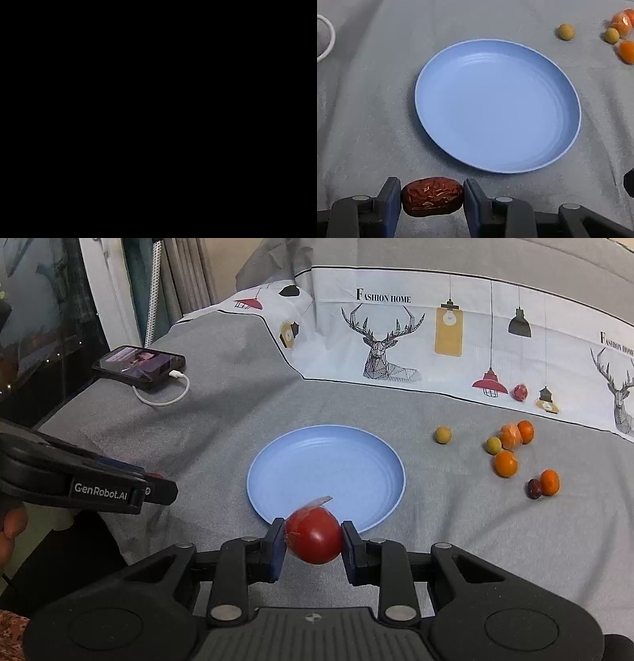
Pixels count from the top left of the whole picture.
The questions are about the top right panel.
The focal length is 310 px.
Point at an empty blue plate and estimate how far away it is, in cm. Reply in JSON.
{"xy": [546, 153], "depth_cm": 32.8}
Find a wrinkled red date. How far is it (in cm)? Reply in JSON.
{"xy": [433, 195], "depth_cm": 13.5}
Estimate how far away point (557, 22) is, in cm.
48.7
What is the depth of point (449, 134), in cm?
34.3
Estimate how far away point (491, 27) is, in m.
0.474
